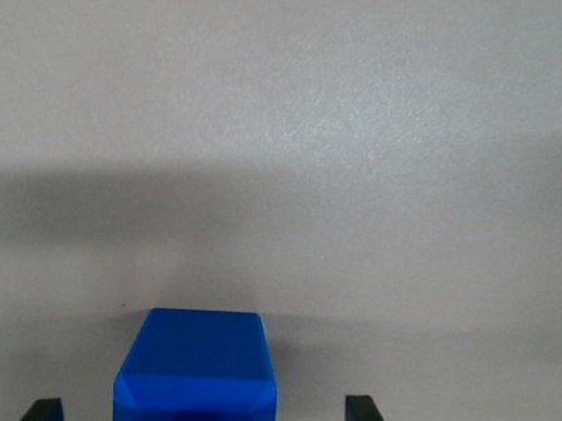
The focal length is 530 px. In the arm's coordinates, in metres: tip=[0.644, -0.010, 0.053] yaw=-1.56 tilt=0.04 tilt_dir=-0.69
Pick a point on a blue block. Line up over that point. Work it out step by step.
Blue block: pixel (195, 383)
Where the gripper would land: (209, 397)
Error right in the picture ≈ -0.003 m
Error up in the picture ≈ 0.008 m
Picture right, in the arm's axes = (cos(yaw), sin(yaw)) = (cos(-1.56), sin(-1.56)) = (0.011, -1.000)
Picture up, in the arm's axes = (-sin(yaw), cos(yaw)) = (1.000, 0.011)
Move = error right * picture right + error up * picture up = -0.003 * (0.011, -1.000) + 0.008 * (1.000, 0.011) = (0.008, 0.003) m
Target = tip + move = (0.644, -0.010) + (0.008, 0.003) = (0.652, -0.007) m
Length of the move = sqrt(0.008^2 + 0.003^2) = 0.009 m
Lined up before the move (within 0.02 m)? 0.009 < 0.02, so yes
